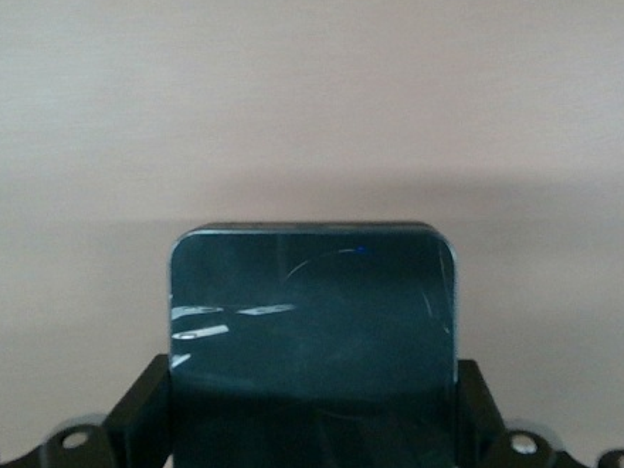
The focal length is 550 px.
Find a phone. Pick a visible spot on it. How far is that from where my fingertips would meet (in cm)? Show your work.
Where the fingertips would meet: at (320, 379), depth ≈ 16.4 cm
Phone: at (314, 355), depth ≈ 14.3 cm
Forward = object depth - fingertip depth = 14.3 - 16.4 = -2.1 cm
Right of the fingertips ≈ 0.0 cm
Down from the fingertips ≈ -1.4 cm
Total distance = sqrt(forward^2 + right^2 + down^2) = sqrt((-2.1)^2 + 0.0^2 + (-1.4)^2) = 2.5 cm
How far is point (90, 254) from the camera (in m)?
0.202
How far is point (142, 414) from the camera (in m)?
0.125
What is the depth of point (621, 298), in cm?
22.0
